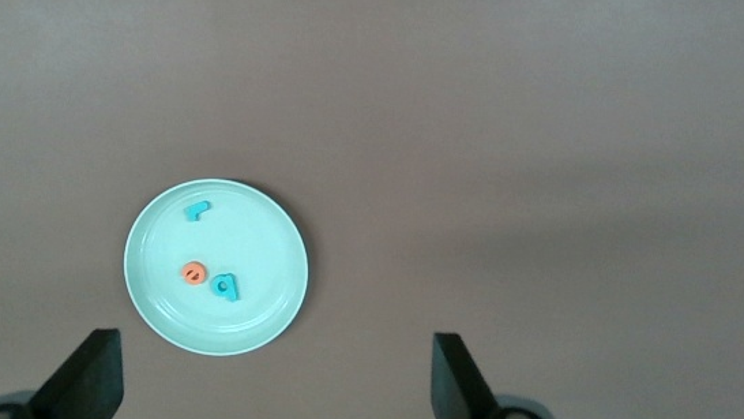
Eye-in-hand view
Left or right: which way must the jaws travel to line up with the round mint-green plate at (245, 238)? left
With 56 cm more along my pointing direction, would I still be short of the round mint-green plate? no
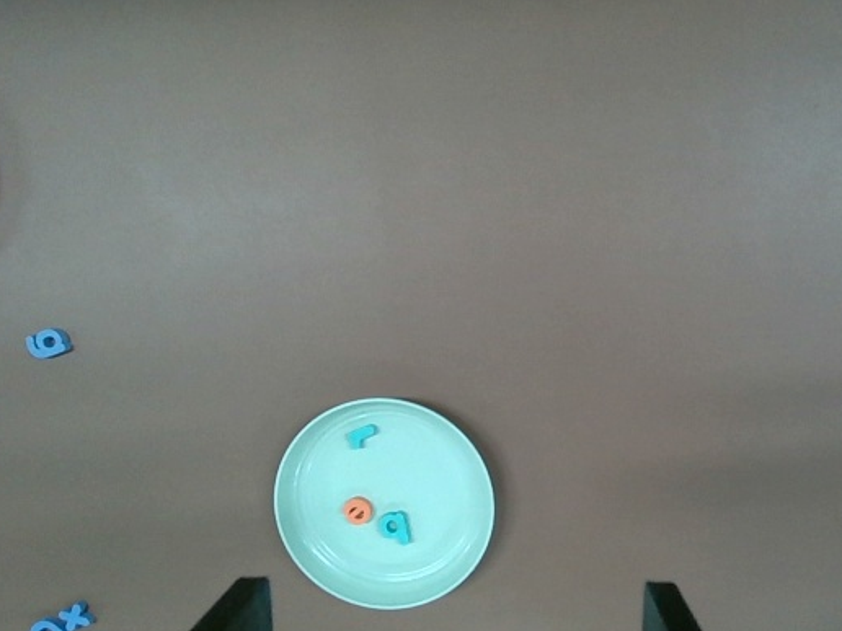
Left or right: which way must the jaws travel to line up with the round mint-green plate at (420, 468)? left
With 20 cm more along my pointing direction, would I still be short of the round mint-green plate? yes
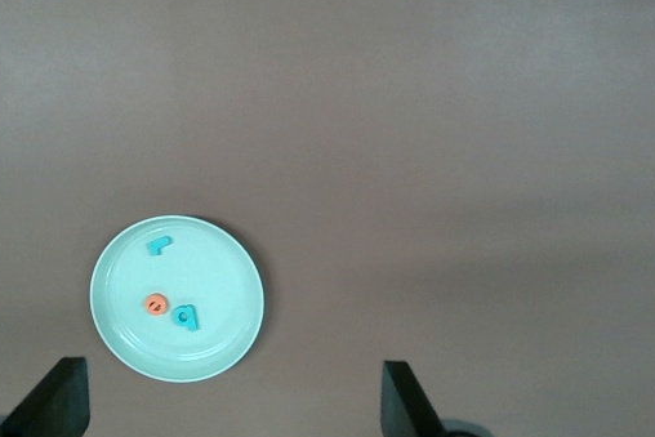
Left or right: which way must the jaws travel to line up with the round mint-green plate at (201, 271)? left
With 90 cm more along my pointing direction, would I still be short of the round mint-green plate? no
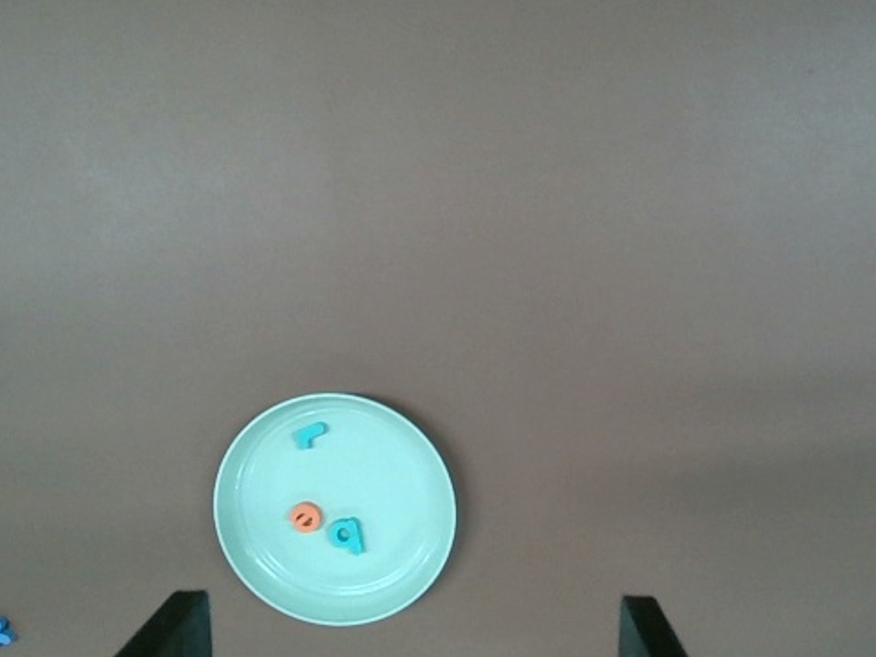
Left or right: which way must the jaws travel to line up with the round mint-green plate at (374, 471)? left
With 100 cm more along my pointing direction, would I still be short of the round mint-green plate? no
